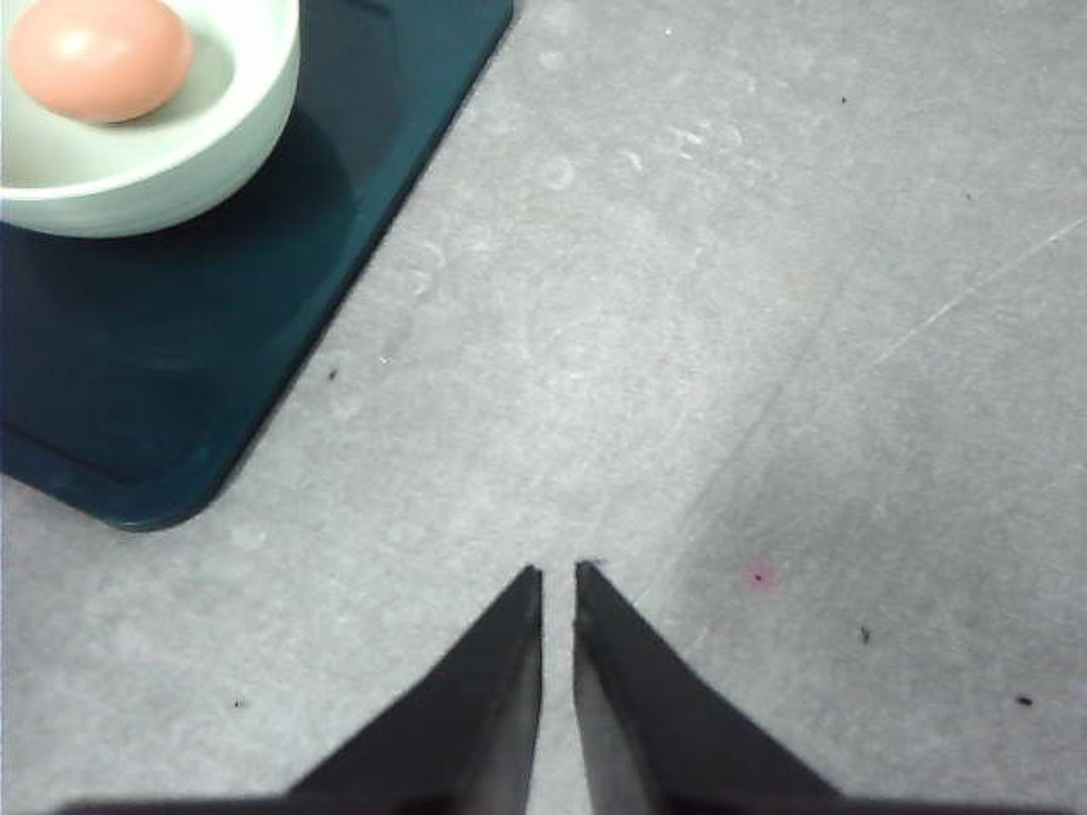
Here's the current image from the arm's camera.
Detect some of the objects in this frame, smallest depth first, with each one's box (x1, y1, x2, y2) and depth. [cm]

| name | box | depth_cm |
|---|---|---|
| light green bowl | [0, 0, 299, 238] | 21.4 |
| orange egg | [8, 0, 194, 122] | 24.5 |
| dark tray | [0, 0, 513, 530] | 25.5 |

